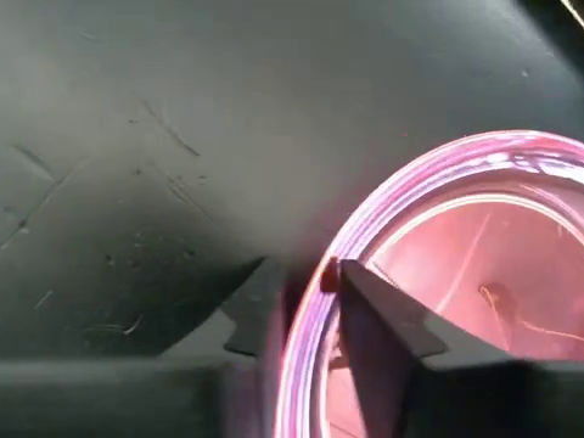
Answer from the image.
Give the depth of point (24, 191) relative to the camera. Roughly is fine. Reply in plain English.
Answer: The depth of point (24, 191) is 88 mm.
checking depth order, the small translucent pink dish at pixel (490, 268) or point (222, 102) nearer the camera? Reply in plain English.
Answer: From the camera's viewpoint, the closer of the small translucent pink dish at pixel (490, 268) and point (222, 102) is point (222, 102).
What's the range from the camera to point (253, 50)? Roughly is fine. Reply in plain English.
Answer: Point (253, 50) has a depth from the camera of 107 mm.
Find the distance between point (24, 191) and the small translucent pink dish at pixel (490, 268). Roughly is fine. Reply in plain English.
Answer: The straight-line distance between point (24, 191) and the small translucent pink dish at pixel (490, 268) is 131 mm.
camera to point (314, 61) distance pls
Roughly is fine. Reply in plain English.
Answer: The camera sees point (314, 61) at a depth of 113 mm.
